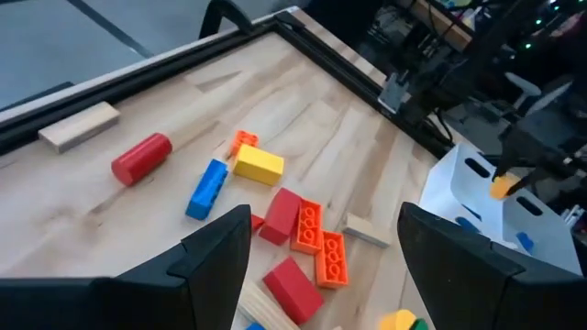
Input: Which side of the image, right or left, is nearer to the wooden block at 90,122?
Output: Left
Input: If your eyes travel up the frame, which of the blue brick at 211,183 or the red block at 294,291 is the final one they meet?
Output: The blue brick
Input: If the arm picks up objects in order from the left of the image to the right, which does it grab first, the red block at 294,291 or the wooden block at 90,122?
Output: The wooden block
